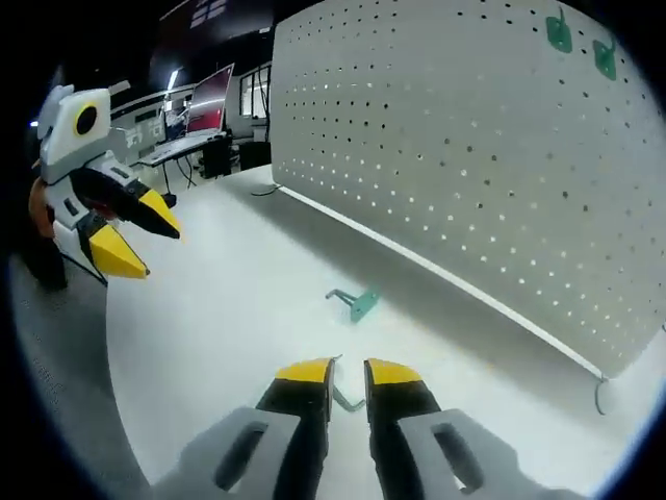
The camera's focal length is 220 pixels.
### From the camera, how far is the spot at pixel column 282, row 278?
232 millimeters

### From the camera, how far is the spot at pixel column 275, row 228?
312 millimeters

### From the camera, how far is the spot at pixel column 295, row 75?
267 millimeters

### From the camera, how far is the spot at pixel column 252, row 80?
3716 millimeters

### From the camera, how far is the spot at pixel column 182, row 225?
311 millimeters

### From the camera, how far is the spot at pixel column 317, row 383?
79 millimeters

